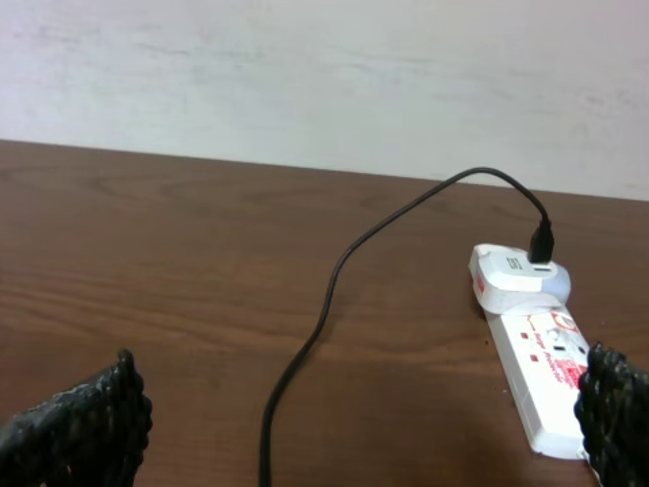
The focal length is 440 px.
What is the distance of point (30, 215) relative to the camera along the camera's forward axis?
0.479 metres

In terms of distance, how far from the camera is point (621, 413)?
73mm

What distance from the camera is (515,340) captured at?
1.022 feet

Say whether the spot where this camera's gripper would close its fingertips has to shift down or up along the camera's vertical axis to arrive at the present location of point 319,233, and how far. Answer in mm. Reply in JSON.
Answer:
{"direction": "up", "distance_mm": 45}

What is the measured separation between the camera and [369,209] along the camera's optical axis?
1.702ft

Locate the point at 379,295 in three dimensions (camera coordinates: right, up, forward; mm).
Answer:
(49, -46, 384)

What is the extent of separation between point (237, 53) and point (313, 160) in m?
0.164

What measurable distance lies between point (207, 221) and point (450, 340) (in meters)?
0.285

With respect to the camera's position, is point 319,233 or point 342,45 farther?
point 342,45

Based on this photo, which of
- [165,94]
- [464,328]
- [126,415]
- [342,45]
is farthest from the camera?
[165,94]

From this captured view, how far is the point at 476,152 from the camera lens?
1.910ft

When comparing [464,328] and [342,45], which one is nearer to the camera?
[464,328]

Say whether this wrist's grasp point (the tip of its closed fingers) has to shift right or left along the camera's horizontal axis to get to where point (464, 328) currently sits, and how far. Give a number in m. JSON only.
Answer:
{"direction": "right", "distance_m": 0.108}

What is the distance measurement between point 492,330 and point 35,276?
38.9cm

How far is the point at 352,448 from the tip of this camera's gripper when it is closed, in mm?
188

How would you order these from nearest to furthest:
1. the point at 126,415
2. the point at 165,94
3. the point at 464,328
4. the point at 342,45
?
the point at 126,415
the point at 464,328
the point at 342,45
the point at 165,94

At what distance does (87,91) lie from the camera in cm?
58.9

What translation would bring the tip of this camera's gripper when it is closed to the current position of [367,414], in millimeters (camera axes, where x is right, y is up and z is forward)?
(21, -76, 187)

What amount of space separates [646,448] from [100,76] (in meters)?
0.659

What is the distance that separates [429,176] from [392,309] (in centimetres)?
29.4

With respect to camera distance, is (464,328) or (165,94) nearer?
(464,328)

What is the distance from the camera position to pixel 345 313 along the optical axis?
364 millimetres

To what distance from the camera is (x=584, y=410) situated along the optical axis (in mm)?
85

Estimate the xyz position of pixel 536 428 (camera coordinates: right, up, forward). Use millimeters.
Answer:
(131, -114, 261)

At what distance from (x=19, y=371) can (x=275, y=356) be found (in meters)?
0.169

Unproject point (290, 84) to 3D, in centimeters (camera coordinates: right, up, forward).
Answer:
(-4.3, 20.2, 56.0)

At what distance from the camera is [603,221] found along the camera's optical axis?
1.718 feet
